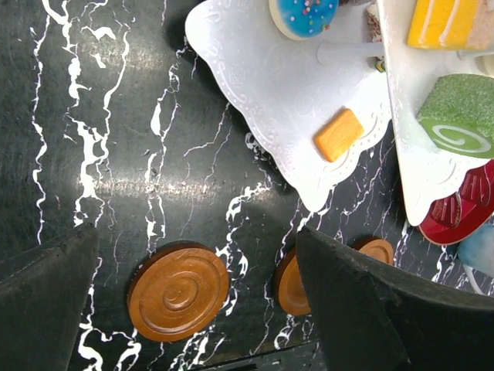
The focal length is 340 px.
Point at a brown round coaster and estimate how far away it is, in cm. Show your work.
Position in the image: (181, 284)
Opposite edges: (139, 330), (214, 254)
Size in the image = √((214 - 139)² + (330 - 254)²) = 107 px
True size ≈ 10.7 cm
Depth = focal length · true size / size in the image = 340 · 10.7 / 107 = 34.0 cm
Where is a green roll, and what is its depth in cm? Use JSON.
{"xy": [473, 124], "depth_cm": 20.5}
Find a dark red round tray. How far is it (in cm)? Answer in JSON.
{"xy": [453, 223], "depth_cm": 49.6}
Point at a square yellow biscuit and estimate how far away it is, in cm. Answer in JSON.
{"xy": [337, 137], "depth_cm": 36.7}
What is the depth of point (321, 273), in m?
0.116
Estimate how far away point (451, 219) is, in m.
0.493
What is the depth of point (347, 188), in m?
0.423
